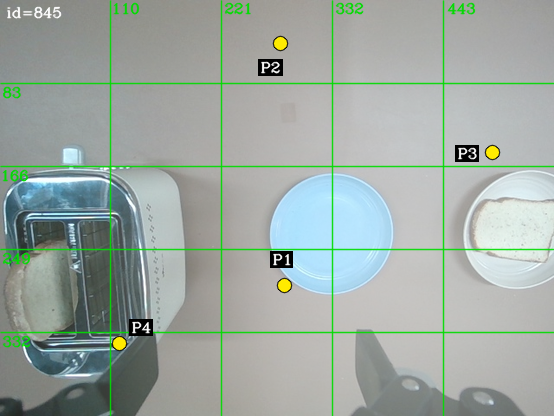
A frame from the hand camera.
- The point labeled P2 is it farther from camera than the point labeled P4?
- yes
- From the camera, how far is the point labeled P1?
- 22.6in
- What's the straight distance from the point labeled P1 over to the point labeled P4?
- 10.6in
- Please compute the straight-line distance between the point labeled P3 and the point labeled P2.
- 15.1in
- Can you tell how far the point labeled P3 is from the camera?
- 21.4in
